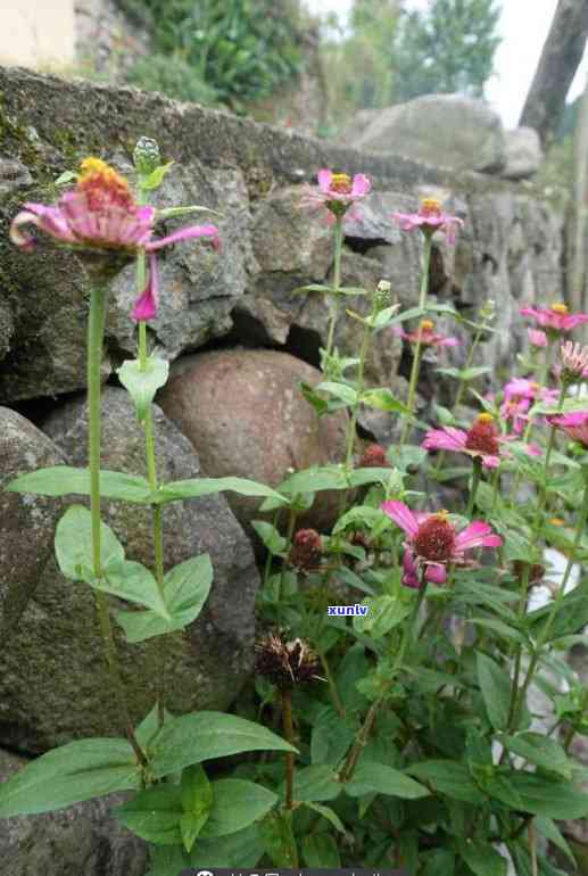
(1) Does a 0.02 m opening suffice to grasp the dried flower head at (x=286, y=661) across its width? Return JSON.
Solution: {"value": false}
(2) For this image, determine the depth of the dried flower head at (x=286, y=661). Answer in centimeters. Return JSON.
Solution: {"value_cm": 40.8}
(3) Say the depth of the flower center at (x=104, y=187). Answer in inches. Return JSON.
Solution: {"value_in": 12.0}
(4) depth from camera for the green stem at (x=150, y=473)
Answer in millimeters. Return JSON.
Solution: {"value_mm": 385}
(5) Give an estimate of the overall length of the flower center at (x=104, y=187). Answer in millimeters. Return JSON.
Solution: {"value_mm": 21}
